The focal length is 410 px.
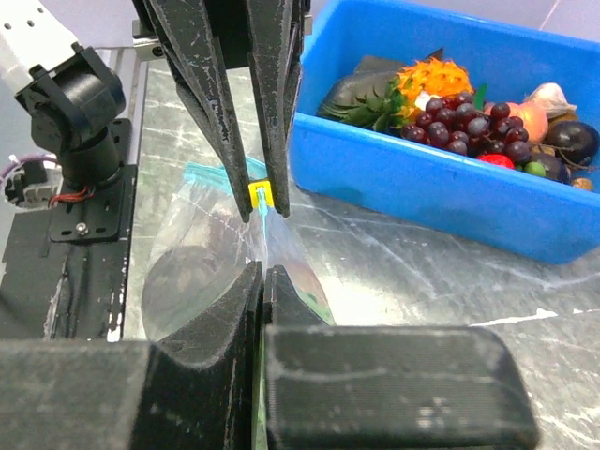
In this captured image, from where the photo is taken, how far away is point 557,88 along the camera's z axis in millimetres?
537

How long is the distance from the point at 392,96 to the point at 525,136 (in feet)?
0.519

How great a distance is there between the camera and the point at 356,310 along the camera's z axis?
407mm

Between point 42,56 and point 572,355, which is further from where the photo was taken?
point 572,355

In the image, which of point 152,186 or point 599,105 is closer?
point 152,186

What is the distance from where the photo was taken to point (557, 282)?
450mm

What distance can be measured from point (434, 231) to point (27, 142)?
519 mm

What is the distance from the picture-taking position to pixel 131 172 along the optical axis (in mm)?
489

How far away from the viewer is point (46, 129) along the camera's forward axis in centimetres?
37.0

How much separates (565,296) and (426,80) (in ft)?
0.940

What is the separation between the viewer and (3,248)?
0.407m

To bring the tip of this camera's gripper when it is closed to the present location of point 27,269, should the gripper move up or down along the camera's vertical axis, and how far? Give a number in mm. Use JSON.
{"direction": "down", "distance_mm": 27}

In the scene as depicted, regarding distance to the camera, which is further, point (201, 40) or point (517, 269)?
point (517, 269)

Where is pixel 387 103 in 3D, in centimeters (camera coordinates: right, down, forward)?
(10.8, -15.1, 50.9)

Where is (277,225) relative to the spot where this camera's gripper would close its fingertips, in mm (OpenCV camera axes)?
(4, -18, 7)

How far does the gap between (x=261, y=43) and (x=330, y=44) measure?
44.8cm

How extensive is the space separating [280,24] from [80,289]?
35.7 centimetres

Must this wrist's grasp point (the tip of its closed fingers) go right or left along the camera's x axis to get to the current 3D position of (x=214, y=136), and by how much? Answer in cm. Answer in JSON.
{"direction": "left", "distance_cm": 1.8}

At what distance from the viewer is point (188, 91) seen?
15.8 cm

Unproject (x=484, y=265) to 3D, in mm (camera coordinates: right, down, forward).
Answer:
(202, 45, 455)

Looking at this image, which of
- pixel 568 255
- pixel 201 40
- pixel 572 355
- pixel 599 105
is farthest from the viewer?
pixel 599 105

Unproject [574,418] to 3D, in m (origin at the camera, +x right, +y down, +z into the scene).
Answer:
(0.239, 0.169, 0.364)

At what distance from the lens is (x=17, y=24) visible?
0.330m

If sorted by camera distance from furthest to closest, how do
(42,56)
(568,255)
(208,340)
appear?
1. (568,255)
2. (42,56)
3. (208,340)

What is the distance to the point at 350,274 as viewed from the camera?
1.420 ft

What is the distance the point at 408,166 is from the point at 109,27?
0.538 meters

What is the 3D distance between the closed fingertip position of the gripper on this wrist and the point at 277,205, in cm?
2.5
